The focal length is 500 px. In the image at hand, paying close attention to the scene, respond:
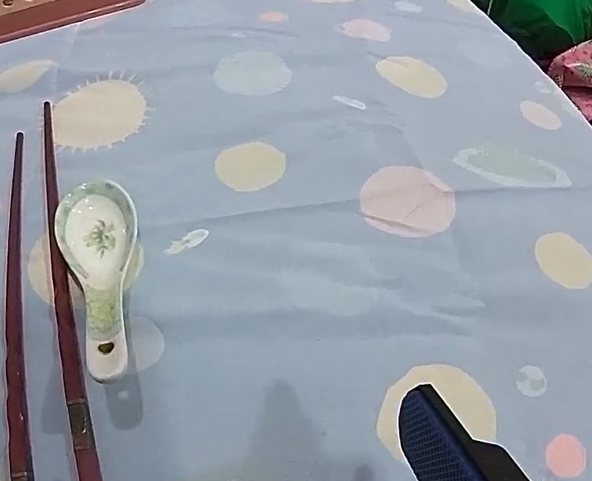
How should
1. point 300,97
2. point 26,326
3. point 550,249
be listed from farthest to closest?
point 300,97
point 550,249
point 26,326

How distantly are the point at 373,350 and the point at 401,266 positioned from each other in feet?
0.14

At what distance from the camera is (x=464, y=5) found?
408mm

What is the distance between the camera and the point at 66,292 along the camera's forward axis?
0.19m

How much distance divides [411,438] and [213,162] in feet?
0.58

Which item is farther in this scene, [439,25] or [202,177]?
[439,25]

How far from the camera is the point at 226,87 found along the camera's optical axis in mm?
290

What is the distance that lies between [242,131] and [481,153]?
0.436 ft

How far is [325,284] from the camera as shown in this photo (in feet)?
0.68

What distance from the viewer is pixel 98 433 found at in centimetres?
16.1

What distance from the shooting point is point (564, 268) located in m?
0.22

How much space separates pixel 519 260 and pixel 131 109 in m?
0.22

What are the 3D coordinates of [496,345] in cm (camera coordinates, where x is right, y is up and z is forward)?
(8.3, -4.1, 19.4)

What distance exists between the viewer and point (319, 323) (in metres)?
0.20

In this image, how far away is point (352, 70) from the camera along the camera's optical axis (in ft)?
1.01

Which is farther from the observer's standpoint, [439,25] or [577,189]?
[439,25]

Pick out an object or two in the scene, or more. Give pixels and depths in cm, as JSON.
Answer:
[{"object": "white ceramic spoon", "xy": [101, 262], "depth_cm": 20.4}]

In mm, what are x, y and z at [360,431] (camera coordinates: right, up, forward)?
(25, -66, 169)
